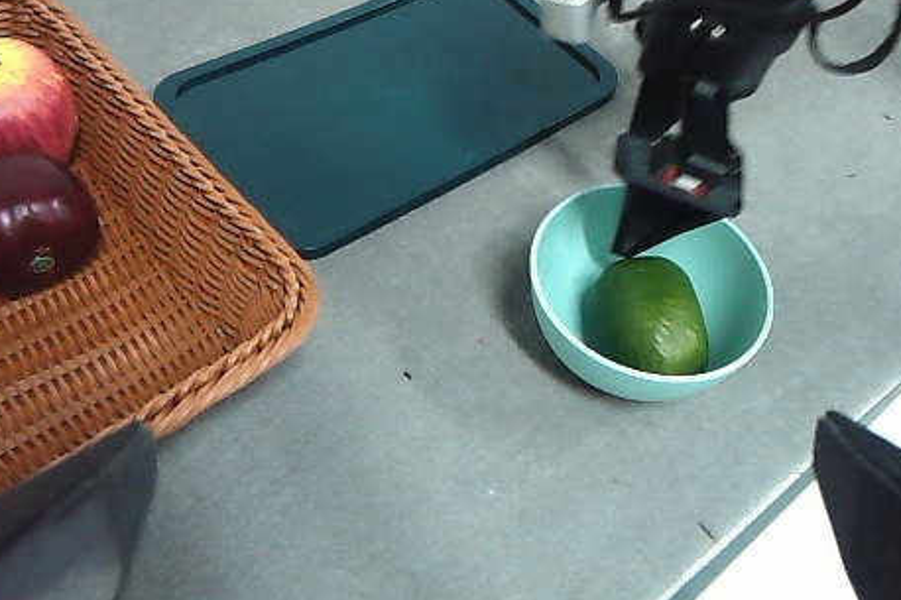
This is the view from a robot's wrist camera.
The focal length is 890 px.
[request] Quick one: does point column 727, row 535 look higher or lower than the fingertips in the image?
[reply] In the image, point column 727, row 535 appears lower than the fingertips.
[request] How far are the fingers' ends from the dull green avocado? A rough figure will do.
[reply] It measures 0.32 meters.
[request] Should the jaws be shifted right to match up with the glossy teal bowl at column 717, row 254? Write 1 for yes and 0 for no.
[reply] 1
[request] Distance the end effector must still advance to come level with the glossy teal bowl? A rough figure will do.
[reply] Looks like 0.33 meters.
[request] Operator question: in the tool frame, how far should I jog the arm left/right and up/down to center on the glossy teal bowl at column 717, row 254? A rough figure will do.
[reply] It's 0.12 meters to the right and 0.11 meters down in the gripper's frame.
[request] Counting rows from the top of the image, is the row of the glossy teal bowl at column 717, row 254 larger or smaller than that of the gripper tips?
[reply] The row number is smaller for the glossy teal bowl at column 717, row 254.
